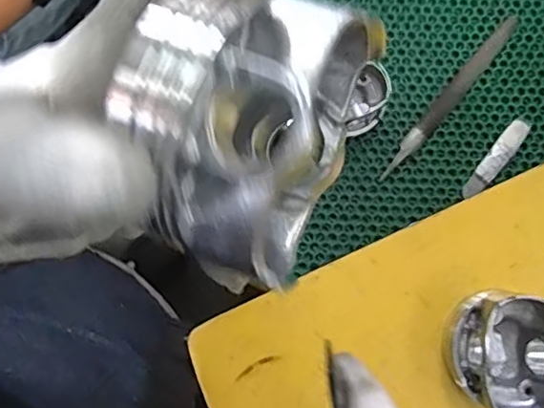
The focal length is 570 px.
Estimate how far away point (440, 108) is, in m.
0.629
